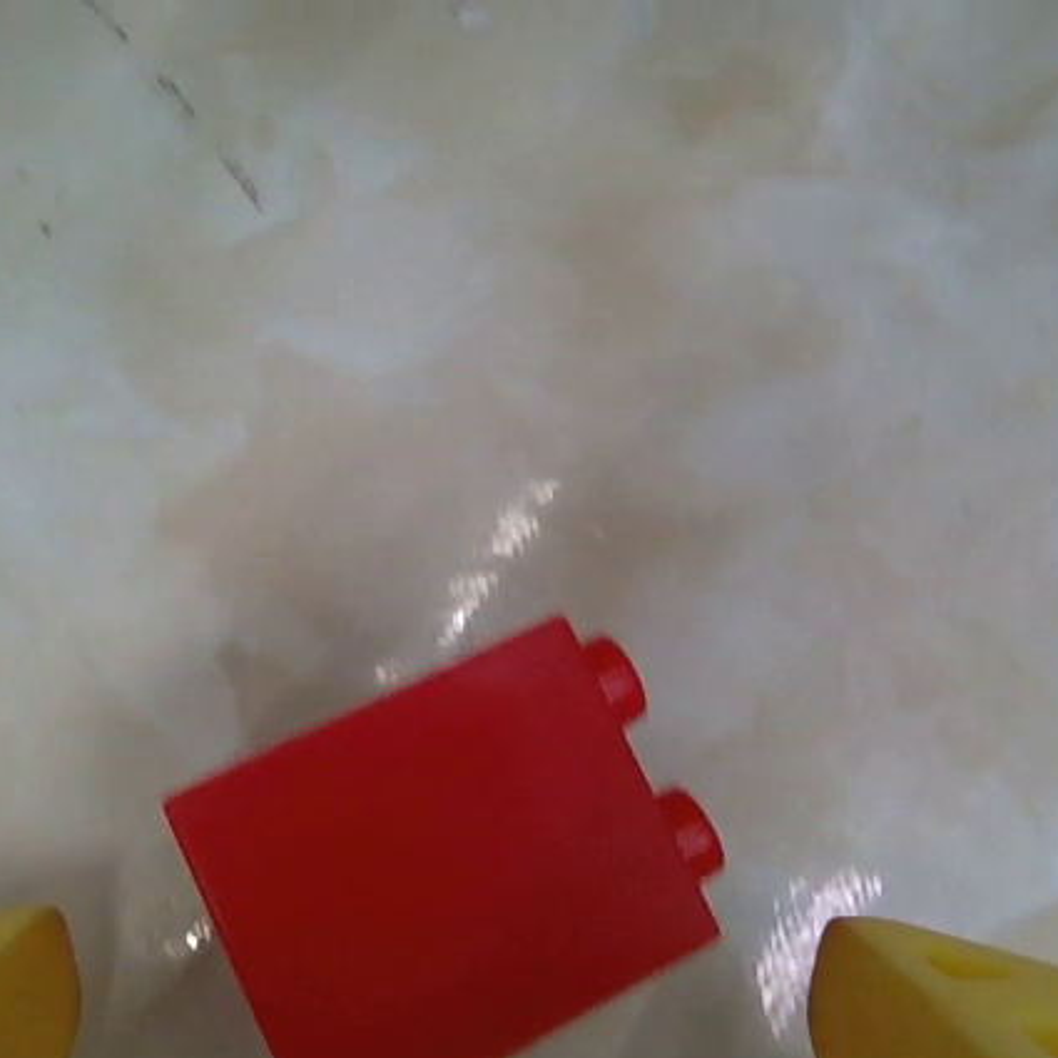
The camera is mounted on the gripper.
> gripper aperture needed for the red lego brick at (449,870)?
Maybe 38 millimetres.
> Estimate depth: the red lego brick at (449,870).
Looks like 82 millimetres.
